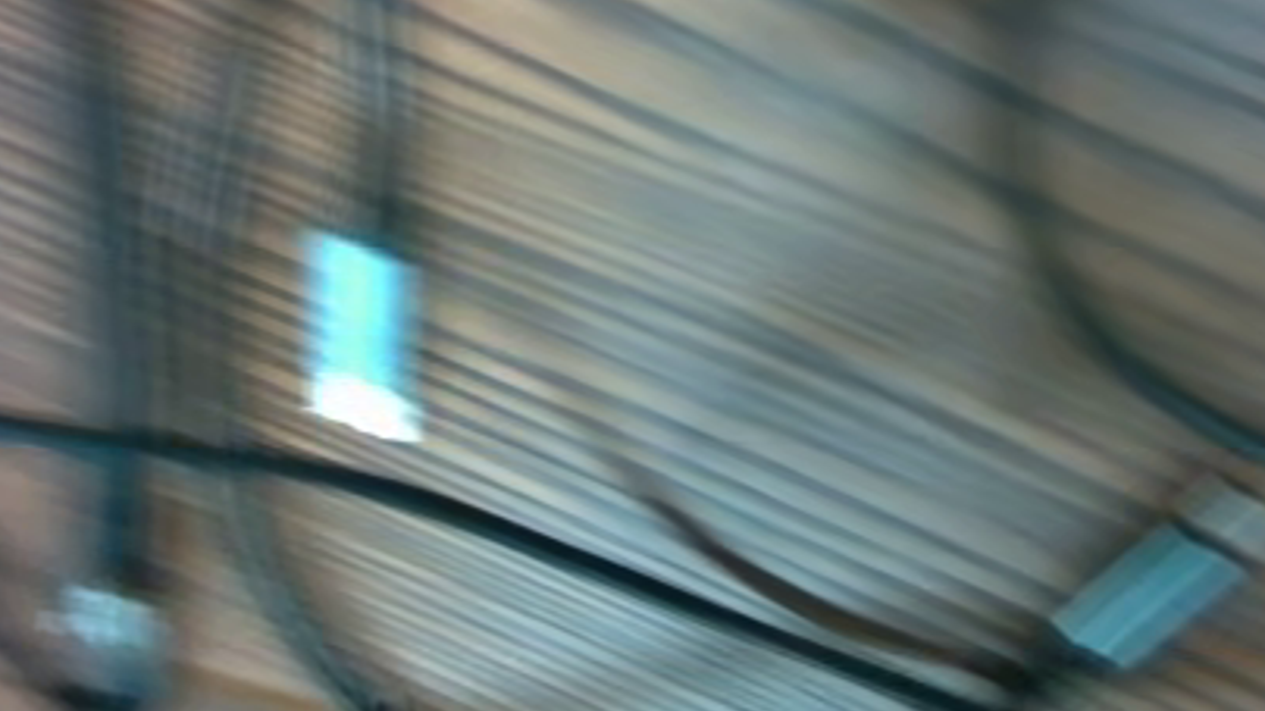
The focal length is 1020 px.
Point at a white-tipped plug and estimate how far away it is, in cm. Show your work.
Pixel: (364, 280)
Opposite edges: (364, 242), (364, 430)
Size in the image = 430 - 242 = 188 px
Actual size ≈ 2.8 cm
Depth = focal length * actual size / size in the image = 1020 * 2.8 / 188 = 15.2 cm
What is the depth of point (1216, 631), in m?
0.132
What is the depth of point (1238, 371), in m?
0.119
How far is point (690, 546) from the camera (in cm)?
14.4
